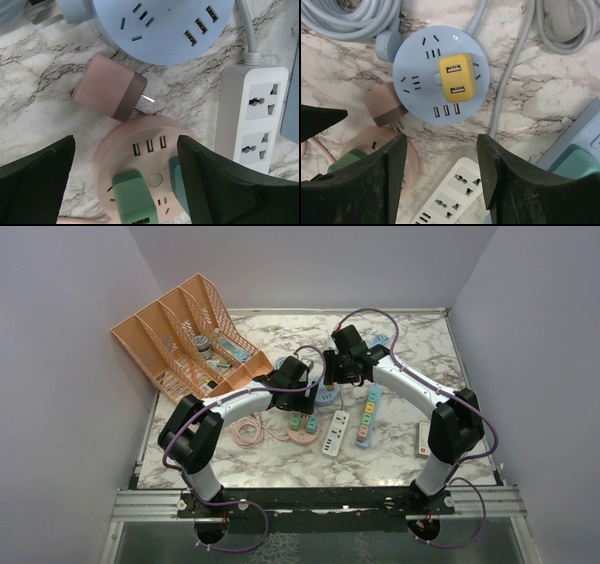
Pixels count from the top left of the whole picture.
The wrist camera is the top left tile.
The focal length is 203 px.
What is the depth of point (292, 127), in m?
0.230
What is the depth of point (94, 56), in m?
0.146
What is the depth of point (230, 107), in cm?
19.3
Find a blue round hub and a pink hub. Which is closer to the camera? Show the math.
Blue round hub: at (165, 32), depth ≈ 14.6 cm
Pink hub: at (149, 152), depth ≈ 17.6 cm
Depths: 14.6 < 17.6
Answer: blue round hub
